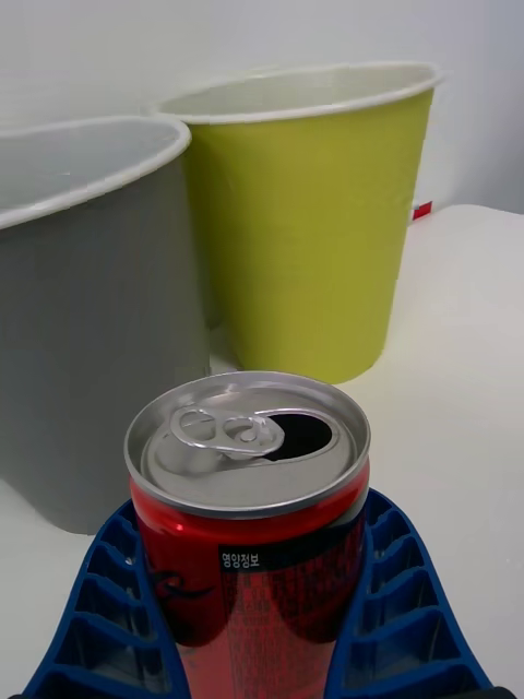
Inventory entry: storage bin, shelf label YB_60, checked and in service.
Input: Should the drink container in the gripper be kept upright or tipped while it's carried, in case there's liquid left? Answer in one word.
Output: Upright
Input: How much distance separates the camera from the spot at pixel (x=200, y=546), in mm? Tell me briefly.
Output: 90 millimeters from the camera.
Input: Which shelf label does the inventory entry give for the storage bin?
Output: YB_60
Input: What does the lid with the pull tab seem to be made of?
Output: Silvery metal, likely aluminum
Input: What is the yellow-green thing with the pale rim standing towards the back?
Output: It is an open-topped container shaped like a cup or bin.
